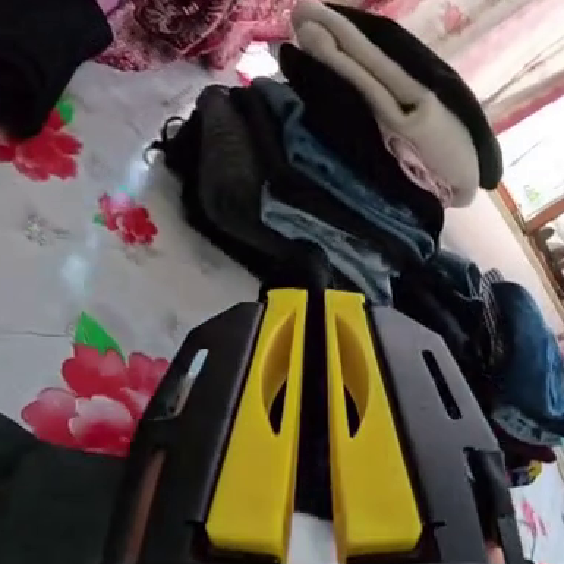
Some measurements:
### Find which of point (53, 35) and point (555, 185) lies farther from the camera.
point (555, 185)

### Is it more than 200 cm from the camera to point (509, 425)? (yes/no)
No

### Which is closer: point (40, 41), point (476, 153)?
point (40, 41)

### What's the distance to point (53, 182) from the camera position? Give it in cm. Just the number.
44.8

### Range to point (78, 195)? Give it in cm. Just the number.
46.9

